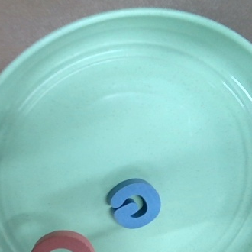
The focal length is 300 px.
Q1. How wide does the blue round letter at (134,204) measure? Roughly is fine.
A1. Close to 3 centimeters.

Q2. Looking at this photo, what's the depth of the blue round letter at (134,204)? Roughly is fine.
A2. 19 centimeters, roughly.

